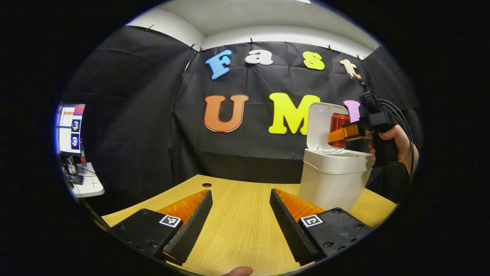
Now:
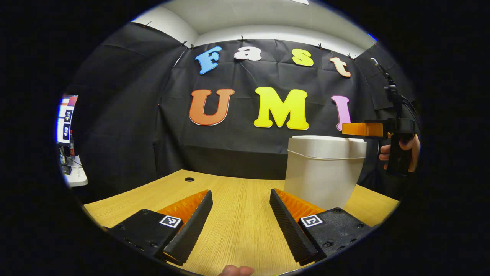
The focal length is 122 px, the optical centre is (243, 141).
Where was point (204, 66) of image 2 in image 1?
[215, 71]
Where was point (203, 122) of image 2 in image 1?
[218, 129]
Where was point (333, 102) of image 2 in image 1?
[345, 107]
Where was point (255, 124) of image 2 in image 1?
[270, 130]
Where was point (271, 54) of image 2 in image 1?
[282, 58]
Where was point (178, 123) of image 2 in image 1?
[194, 129]
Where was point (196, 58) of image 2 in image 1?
[207, 62]
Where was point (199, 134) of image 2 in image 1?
[215, 140]
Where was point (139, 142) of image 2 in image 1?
[155, 149]
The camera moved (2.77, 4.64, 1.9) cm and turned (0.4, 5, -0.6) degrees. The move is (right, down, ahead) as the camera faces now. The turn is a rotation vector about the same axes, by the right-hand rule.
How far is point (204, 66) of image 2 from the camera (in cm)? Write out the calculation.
Same point in image 1: (215, 71)
Lens distortion: too large to triangulate
Depth by eye: about 72.9 cm
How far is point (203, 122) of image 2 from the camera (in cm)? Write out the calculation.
Same point in image 1: (218, 129)
Lens distortion: small
Without the rotation = (218, 129) rotated by (-0.4, -5, 0.6) degrees = (207, 129)
Parallax in y = 129 - 122 = 7 px, too small to triangulate
Depth by eye: about 71.3 cm
